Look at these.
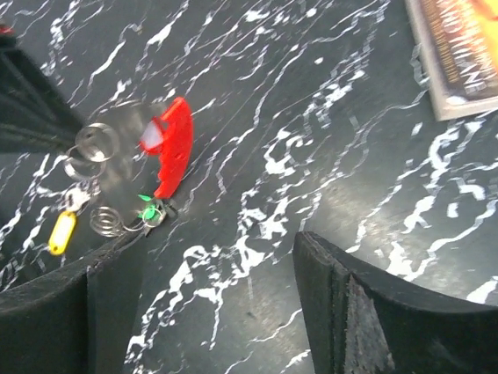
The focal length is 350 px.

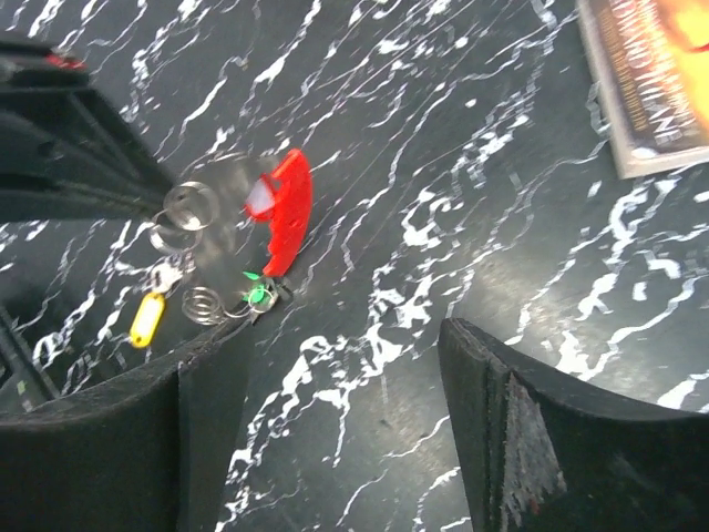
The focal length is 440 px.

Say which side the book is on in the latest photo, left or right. right
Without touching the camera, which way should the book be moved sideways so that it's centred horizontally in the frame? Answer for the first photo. left
